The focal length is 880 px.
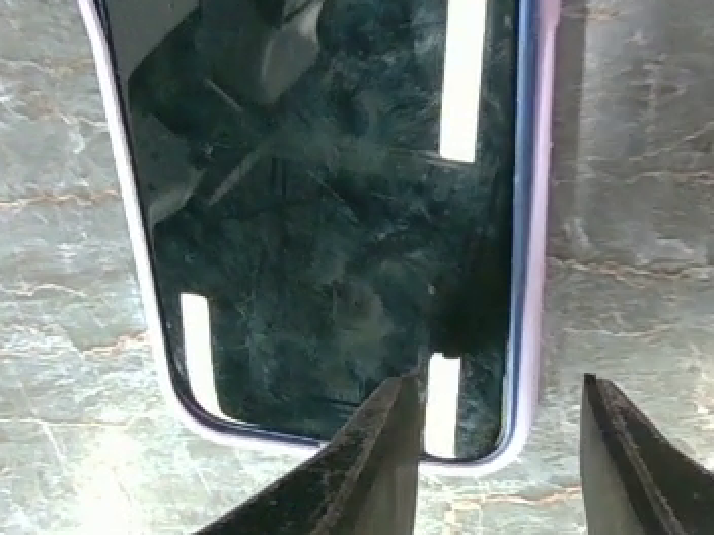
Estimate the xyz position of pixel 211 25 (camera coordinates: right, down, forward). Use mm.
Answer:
(-23, -40, 154)

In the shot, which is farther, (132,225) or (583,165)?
(132,225)

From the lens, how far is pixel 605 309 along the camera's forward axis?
0.159 metres

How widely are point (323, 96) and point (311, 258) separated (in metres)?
0.031

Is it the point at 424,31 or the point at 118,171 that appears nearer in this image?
the point at 424,31

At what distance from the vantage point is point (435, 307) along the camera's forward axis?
0.161 m

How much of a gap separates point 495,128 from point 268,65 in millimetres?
40

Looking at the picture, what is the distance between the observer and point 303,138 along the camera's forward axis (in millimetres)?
157

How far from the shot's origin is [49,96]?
0.180 metres

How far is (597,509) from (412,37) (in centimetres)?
8.0

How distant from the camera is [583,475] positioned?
0.152 metres

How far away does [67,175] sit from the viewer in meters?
0.186

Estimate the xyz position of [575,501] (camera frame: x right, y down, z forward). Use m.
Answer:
(0.046, 0.049, 0.178)

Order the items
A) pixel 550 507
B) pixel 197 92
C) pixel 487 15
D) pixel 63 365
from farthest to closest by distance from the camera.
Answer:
pixel 63 365 → pixel 550 507 → pixel 197 92 → pixel 487 15

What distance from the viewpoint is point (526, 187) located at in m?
0.149

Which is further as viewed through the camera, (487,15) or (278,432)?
(278,432)

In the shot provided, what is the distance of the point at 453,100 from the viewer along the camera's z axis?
146 mm

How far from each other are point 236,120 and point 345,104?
21 mm

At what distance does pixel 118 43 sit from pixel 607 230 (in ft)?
0.300

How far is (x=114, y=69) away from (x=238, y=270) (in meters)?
0.041

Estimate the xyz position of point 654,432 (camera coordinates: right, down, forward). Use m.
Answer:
(0.039, 0.022, 0.110)

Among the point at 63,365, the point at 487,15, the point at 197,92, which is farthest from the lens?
the point at 63,365

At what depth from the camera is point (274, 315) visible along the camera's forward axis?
0.568 feet
